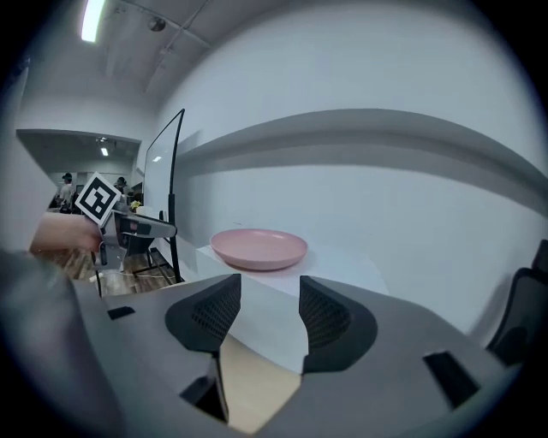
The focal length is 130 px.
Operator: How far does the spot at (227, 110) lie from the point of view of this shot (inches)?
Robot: 23.8
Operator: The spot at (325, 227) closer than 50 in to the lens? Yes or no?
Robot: Yes
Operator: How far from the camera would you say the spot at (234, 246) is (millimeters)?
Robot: 336
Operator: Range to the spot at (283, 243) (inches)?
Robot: 14.3
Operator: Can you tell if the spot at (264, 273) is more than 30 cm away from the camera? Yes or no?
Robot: No
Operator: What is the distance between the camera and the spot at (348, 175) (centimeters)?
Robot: 48.4
